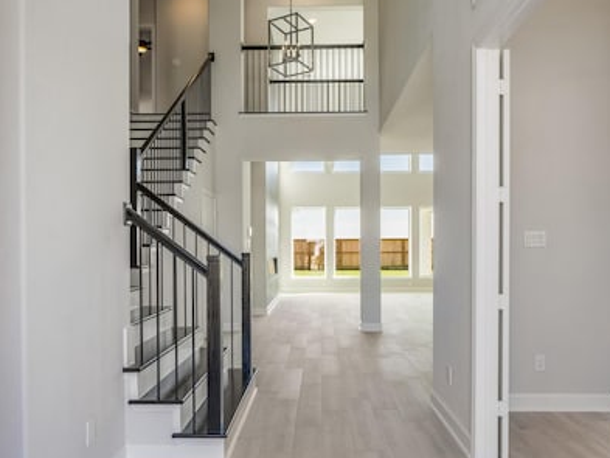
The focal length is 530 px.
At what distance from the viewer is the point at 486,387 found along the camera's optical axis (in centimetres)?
298

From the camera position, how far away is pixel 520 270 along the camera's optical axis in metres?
3.98

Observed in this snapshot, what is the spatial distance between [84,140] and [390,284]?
40.9ft

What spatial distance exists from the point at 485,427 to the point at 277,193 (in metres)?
10.3

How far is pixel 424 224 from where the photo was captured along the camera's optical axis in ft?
47.0

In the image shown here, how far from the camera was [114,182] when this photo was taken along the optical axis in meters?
2.92

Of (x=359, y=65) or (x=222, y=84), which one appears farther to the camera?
(x=359, y=65)

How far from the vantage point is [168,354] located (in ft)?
12.1

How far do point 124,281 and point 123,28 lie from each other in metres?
1.46

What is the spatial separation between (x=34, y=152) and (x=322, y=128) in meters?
6.40

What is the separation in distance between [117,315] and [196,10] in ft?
29.0

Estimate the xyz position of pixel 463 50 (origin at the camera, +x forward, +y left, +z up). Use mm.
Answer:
(3332, -981, 1100)

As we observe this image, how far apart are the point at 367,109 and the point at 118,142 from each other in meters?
5.76

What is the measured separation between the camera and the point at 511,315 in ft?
13.0

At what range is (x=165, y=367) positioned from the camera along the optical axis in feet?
11.8

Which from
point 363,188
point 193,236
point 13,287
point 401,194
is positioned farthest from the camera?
point 401,194

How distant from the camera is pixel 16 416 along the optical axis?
1.98 m

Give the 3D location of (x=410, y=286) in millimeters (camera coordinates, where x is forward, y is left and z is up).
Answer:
(14352, -2883, -1579)

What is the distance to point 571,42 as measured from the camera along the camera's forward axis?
158 inches

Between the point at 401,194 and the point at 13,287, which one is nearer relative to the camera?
the point at 13,287

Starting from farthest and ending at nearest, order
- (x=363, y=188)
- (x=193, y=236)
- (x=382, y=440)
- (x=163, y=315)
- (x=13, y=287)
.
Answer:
(x=363, y=188), (x=193, y=236), (x=163, y=315), (x=382, y=440), (x=13, y=287)

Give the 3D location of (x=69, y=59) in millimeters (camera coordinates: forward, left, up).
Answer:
(2425, 1057, 755)

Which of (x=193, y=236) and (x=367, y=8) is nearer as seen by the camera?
(x=193, y=236)
